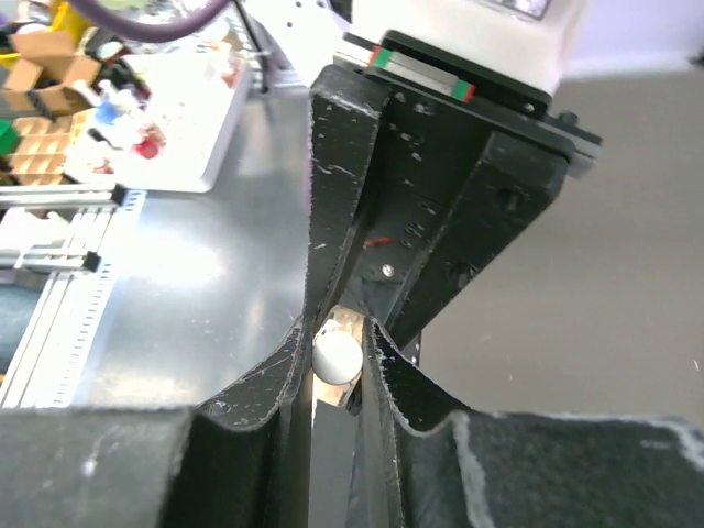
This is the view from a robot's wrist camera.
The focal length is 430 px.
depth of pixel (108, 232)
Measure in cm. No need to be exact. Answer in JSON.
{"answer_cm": 69}
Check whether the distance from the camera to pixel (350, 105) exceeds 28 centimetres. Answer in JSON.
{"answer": false}
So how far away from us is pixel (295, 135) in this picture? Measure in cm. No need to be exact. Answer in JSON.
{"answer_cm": 69}
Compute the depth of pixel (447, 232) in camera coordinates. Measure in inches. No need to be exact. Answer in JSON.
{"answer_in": 5}
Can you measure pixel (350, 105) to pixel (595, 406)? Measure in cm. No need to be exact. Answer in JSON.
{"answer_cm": 46}
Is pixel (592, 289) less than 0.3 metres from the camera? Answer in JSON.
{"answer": false}
